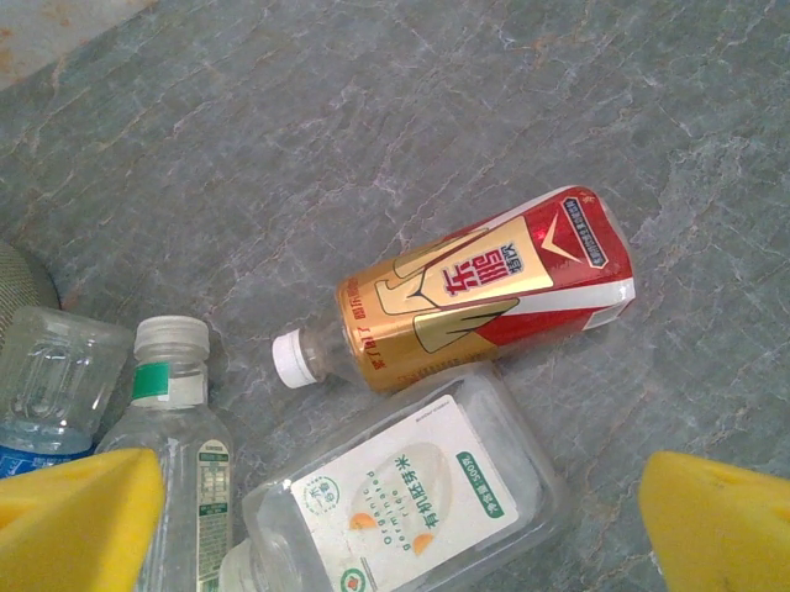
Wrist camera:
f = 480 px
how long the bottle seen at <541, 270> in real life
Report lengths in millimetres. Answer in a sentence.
I'd guess 180 mm.
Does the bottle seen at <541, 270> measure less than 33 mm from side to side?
no
